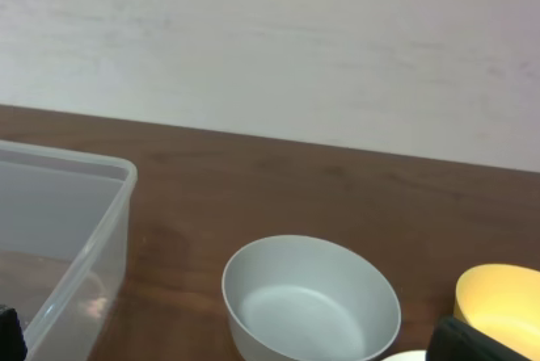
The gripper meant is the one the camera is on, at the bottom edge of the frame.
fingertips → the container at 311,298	265 mm.
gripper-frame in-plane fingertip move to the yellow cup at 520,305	Right 235 mm, then down 147 mm.
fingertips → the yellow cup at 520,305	337 mm.
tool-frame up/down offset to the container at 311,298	Down 150 mm.
